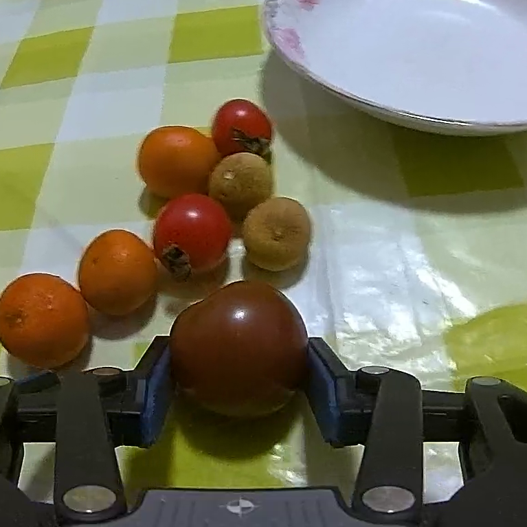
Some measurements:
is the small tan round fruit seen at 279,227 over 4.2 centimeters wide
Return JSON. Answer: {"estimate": false}
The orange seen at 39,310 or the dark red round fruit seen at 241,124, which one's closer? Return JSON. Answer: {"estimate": "orange"}
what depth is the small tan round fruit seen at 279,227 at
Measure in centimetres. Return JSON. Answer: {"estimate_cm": 18.0}
